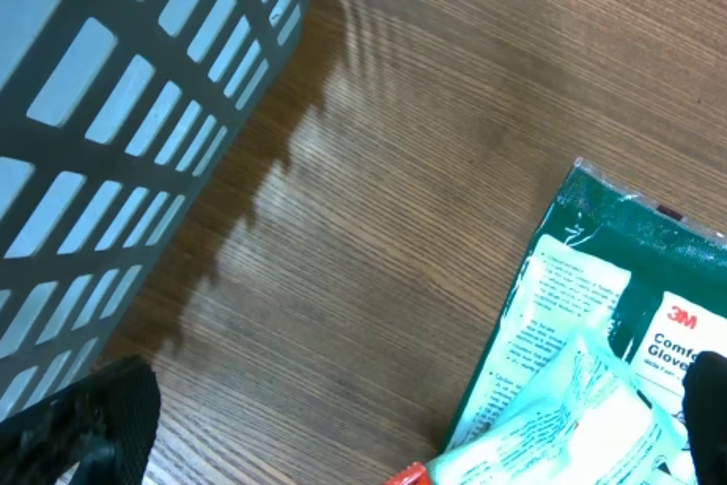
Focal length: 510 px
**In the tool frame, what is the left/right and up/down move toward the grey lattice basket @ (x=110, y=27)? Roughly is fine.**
You'd move 7 centimetres left and 6 centimetres up.

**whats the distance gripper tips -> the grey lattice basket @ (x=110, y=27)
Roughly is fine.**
It's 11 centimetres.

